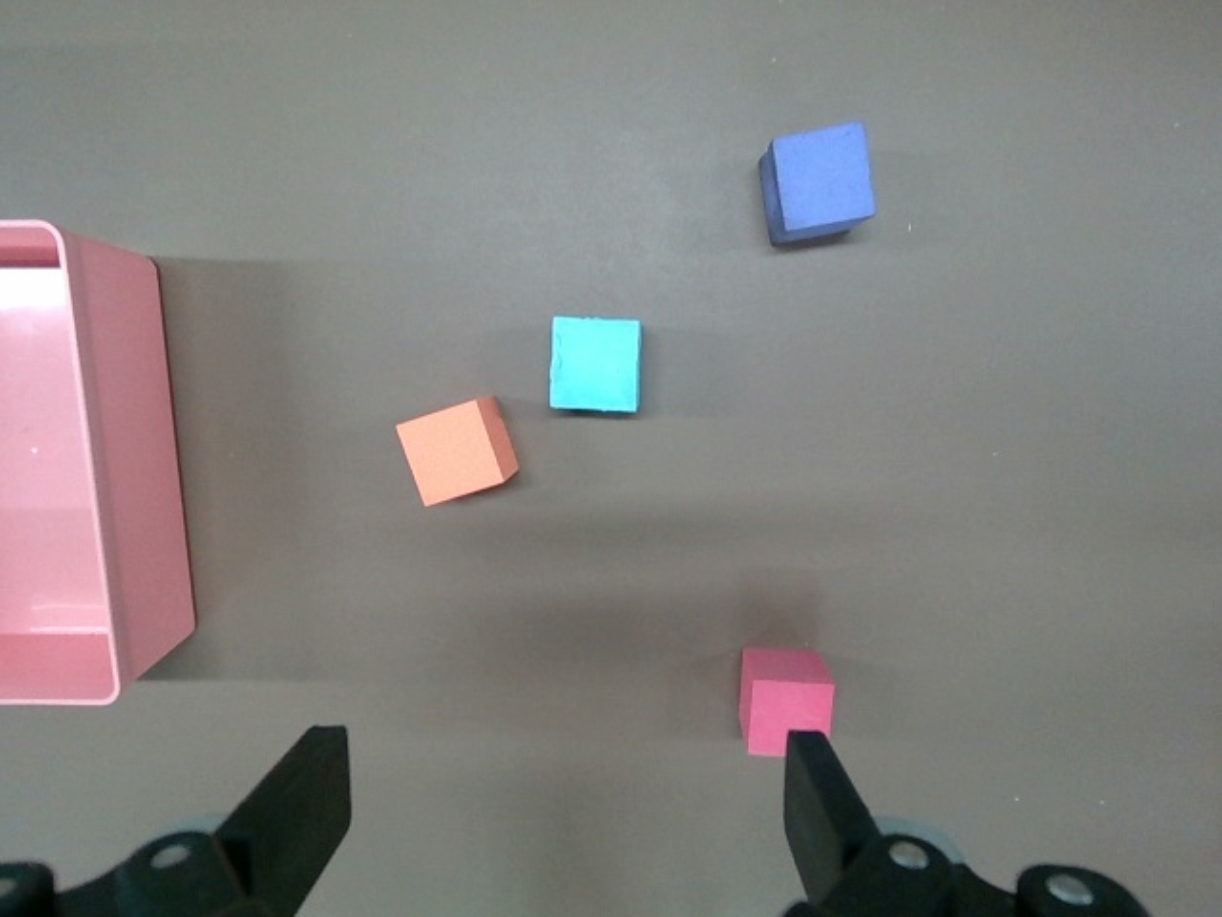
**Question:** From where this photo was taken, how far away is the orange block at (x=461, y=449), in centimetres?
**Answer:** About 50.7cm

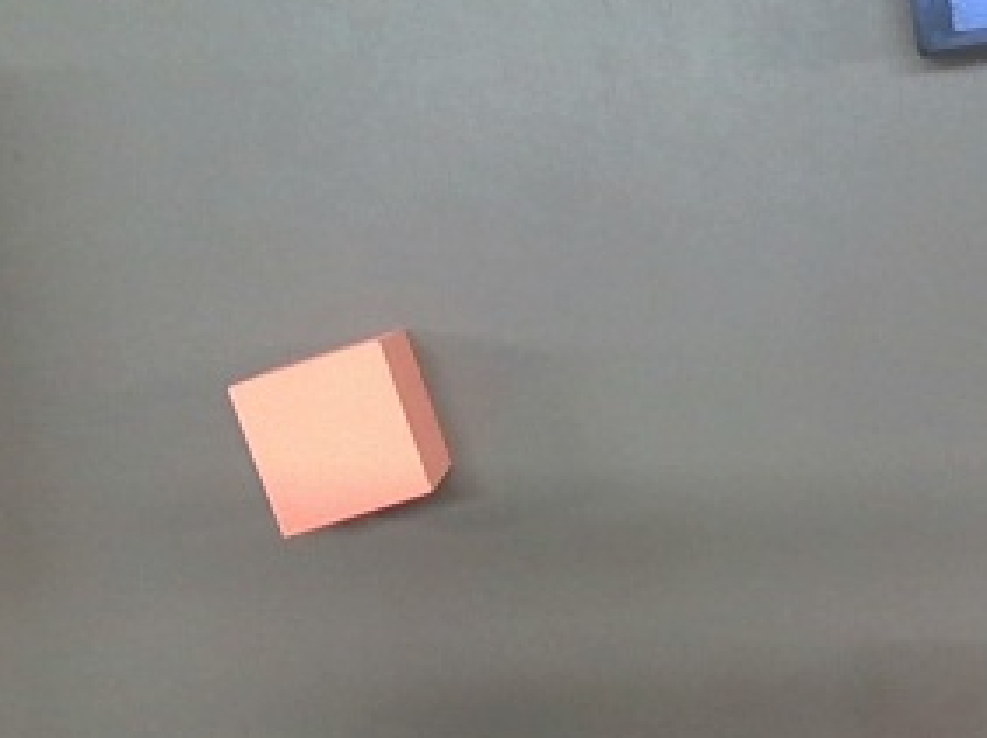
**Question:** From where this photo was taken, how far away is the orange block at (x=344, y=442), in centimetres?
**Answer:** About 49.9cm

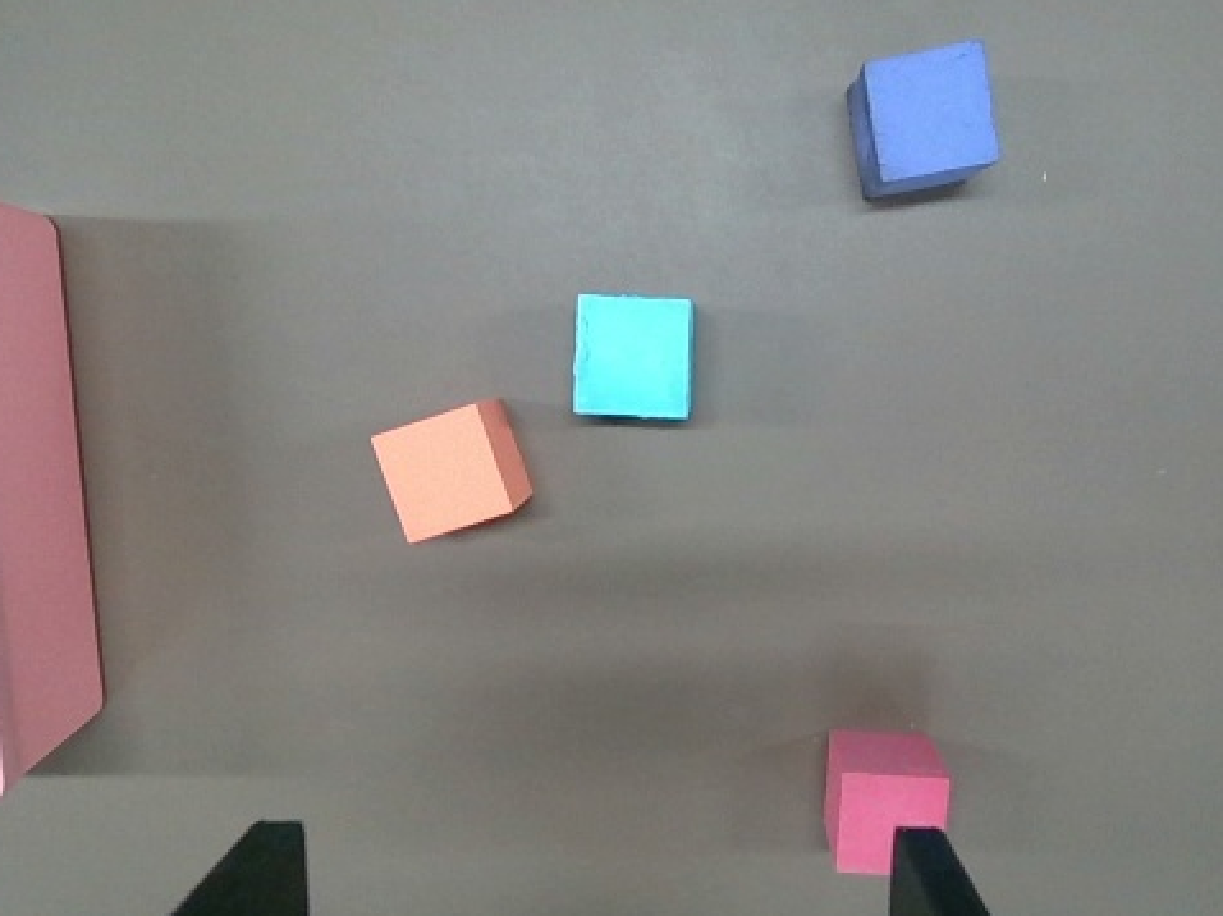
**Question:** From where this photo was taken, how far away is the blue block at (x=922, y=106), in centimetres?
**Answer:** About 48.0cm

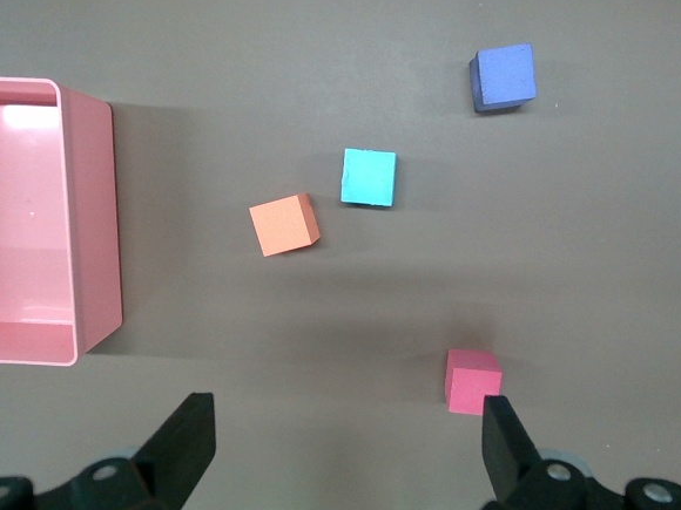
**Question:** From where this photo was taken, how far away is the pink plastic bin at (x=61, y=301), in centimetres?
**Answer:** About 61.5cm

